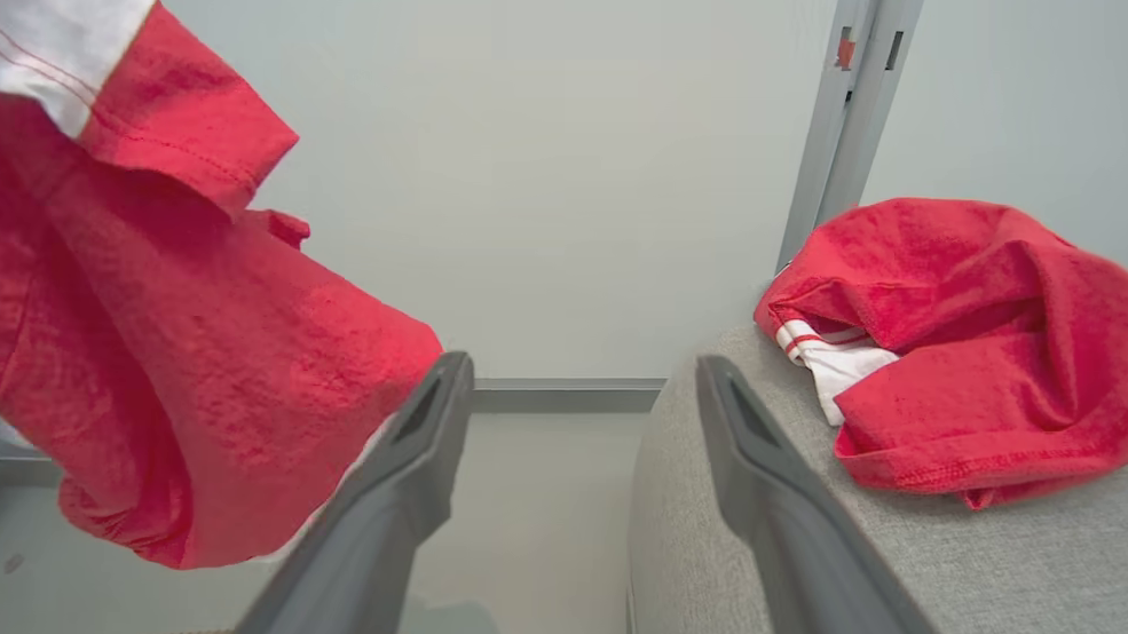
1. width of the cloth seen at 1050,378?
7.1 inches.
